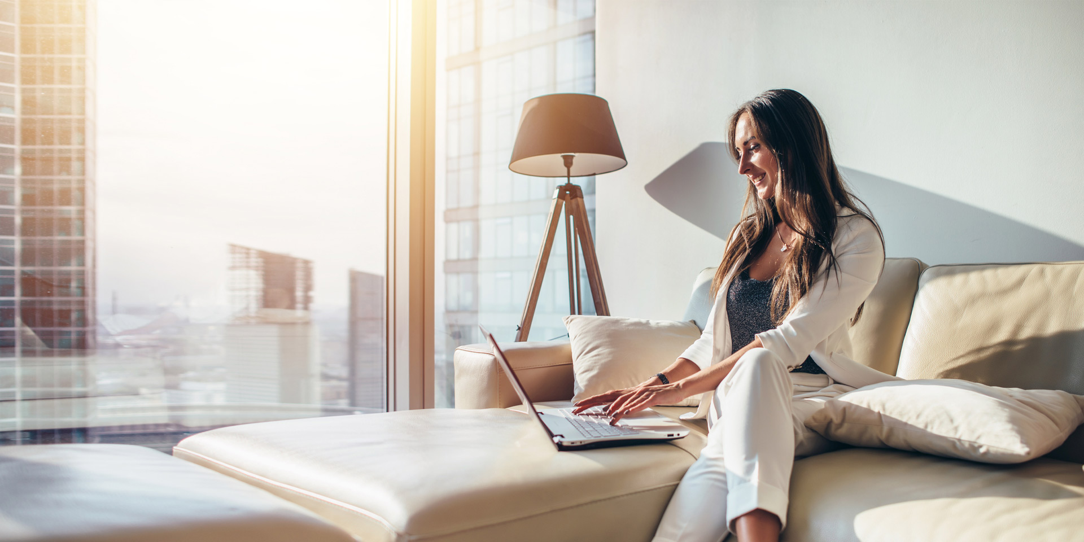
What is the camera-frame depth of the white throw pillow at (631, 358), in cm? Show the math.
Edge pixels: (571, 350), (699, 336)
True span across the line of sight ≈ 37.7 cm
Apparent span = √((699 − 571)² + (350 − 336)²) = 129 px
Focal length ≈ 610 px
Depth = focal length × true span / apparent span = 610 × 37.7 / 129 = 178.3 cm
